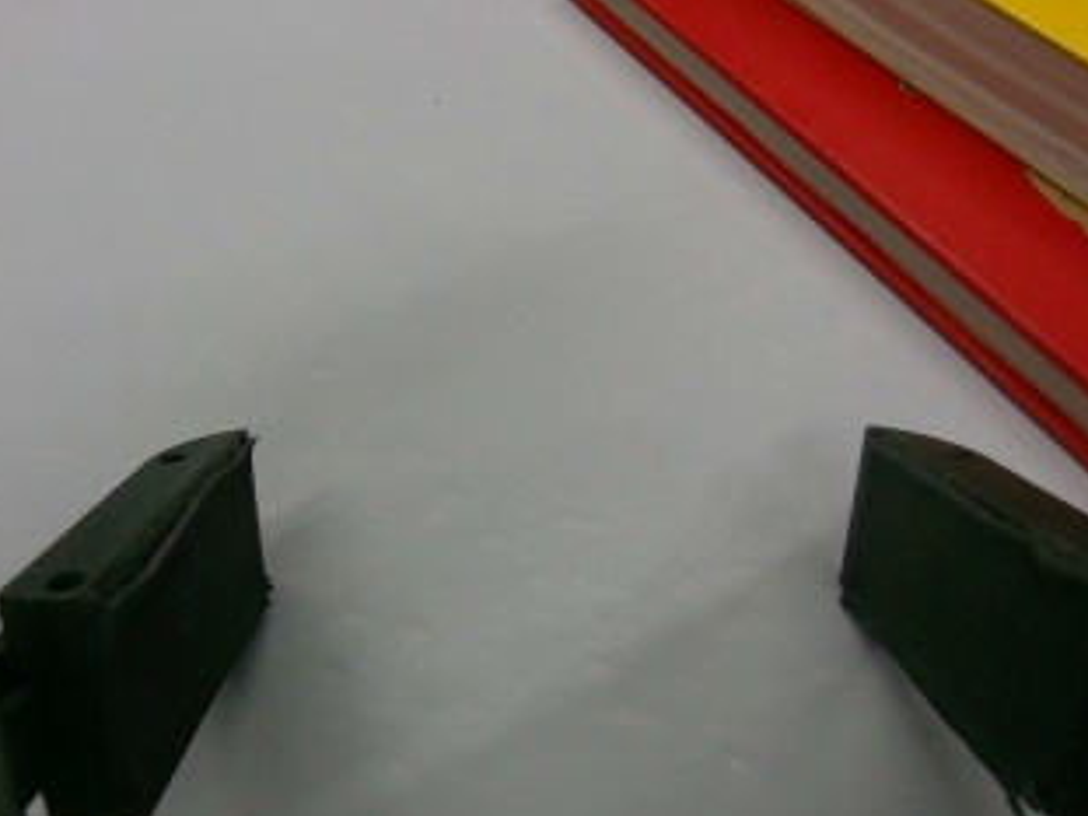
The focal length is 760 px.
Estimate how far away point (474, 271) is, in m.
0.13
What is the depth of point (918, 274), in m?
0.12
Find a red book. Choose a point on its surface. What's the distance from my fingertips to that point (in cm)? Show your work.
Where the fingertips would meet: pixel (558, 467), depth: about 11.4 cm
Red book: pixel (1061, 320), depth: about 10.9 cm
Ahead = object depth - fingertip depth = 10.9 - 11.4 = -0.5 cm
Right of the fingertips: about 7.3 cm
Down from the fingertips: about -2.1 cm
Straight-line distance = sqrt(ahead^2 + right^2 + down^2) = sqrt((-0.5)^2 + 7.3^2 + (-2.1)^2) = 7.6 cm
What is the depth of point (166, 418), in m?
0.12
